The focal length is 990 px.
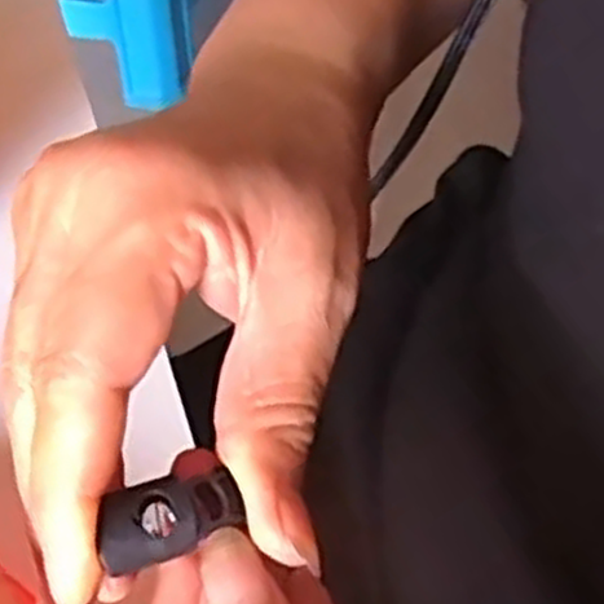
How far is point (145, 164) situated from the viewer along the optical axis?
0.187m

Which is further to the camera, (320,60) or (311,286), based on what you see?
(320,60)

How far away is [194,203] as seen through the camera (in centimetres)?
19.0

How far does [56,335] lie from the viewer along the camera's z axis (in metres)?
0.185

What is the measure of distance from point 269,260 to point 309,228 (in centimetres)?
1.1

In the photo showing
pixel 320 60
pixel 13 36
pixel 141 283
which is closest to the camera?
pixel 141 283

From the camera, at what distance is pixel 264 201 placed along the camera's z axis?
202 mm

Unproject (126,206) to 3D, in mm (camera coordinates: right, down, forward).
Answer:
(-33, -18, 186)

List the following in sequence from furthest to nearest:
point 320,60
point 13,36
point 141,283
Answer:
point 13,36, point 320,60, point 141,283

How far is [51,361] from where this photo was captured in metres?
0.185

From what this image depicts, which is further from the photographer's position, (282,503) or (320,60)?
(320,60)

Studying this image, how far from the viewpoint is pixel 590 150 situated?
0.226 metres

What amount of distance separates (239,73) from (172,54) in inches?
34.88

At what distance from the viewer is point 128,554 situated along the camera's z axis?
0.188m

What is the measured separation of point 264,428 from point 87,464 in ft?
0.118

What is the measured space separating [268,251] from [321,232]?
0.040ft

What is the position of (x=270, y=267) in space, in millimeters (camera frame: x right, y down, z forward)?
(-7, -7, 206)

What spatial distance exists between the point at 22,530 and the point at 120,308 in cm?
15.6

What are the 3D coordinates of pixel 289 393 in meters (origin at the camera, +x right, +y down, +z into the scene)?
(-0.003, 0.018, 0.200)

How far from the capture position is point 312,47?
252 mm

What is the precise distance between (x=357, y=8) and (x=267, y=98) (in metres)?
0.054

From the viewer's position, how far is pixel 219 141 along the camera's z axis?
0.202 meters

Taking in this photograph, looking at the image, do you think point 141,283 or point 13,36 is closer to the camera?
point 141,283
